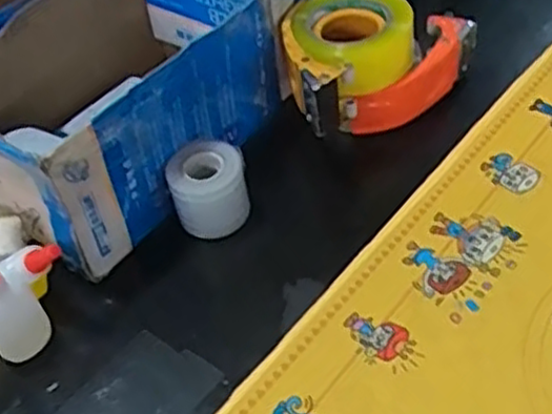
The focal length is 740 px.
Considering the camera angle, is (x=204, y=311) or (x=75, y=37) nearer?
(x=204, y=311)

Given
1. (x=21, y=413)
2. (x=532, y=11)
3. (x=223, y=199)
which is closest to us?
(x=21, y=413)

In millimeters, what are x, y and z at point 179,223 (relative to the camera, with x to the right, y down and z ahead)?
(-90, 15, 694)

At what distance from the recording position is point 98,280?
2.152 ft

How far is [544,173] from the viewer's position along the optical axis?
681 millimetres

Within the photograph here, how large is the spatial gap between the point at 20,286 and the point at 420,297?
0.317 m

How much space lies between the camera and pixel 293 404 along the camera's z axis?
0.552 metres

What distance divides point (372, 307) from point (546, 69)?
1.148 ft

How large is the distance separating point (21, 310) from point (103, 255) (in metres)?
0.086

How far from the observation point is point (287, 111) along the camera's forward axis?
2.636 feet

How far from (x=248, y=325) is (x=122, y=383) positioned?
110mm

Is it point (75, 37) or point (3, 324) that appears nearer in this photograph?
point (3, 324)

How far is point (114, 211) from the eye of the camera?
63.0 cm

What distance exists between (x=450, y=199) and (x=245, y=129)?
215mm

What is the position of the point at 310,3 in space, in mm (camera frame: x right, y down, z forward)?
(35, -204, 739)

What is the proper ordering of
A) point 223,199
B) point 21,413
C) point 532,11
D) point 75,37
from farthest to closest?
point 532,11 > point 75,37 > point 223,199 > point 21,413

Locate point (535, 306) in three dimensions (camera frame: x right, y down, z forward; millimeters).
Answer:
(208, 80, 586)

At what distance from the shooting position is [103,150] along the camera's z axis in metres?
0.576

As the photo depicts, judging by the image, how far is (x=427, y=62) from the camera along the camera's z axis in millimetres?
715

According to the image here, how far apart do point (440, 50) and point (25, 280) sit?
0.438 m

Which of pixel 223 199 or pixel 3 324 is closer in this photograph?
pixel 3 324

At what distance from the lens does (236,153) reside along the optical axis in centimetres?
64.9

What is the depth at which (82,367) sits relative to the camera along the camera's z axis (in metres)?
0.598
